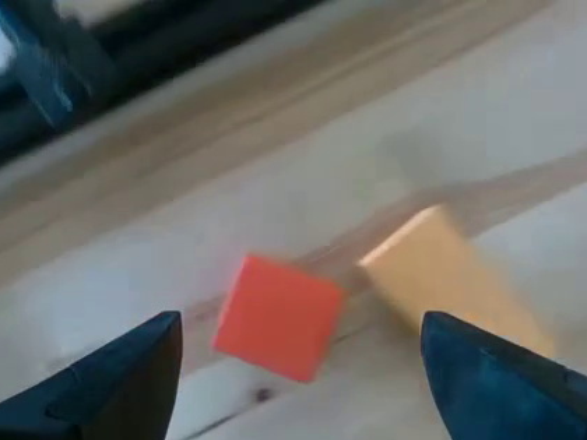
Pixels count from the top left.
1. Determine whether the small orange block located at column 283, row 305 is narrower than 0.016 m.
Nope.
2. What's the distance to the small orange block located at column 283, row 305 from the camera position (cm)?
14.5 cm.
